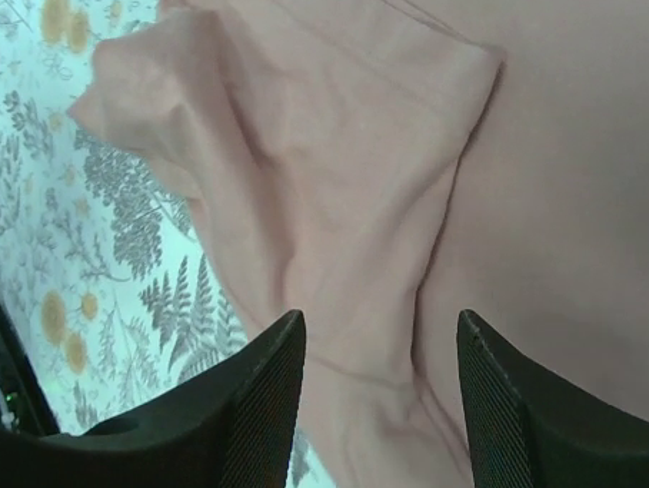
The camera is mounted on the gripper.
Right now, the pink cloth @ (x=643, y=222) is 9 cm from the gripper tips.
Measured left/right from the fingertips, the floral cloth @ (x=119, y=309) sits 17 cm to the left.
